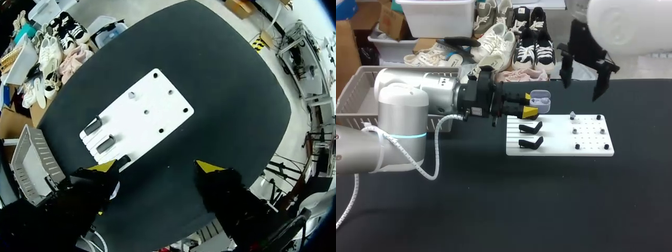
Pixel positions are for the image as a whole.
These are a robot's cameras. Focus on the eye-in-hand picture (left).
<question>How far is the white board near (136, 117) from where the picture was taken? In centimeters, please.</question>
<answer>32.4</answer>
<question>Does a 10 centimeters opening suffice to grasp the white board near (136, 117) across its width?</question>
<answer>no</answer>
